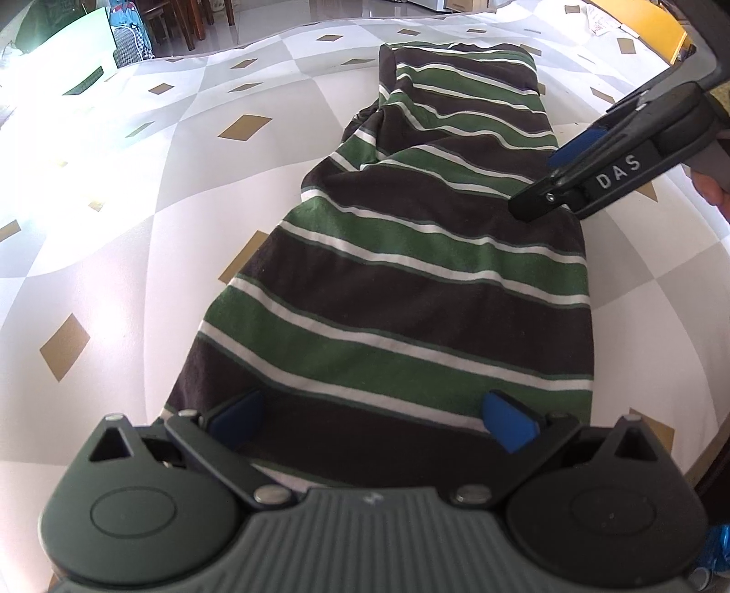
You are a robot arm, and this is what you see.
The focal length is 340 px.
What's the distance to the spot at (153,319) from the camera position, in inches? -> 7.3
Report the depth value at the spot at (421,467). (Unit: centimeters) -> 13.0
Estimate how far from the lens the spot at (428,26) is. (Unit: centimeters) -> 58.2
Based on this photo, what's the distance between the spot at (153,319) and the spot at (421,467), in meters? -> 0.179
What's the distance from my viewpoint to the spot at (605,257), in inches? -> 7.7
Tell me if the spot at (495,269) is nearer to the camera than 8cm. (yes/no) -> no
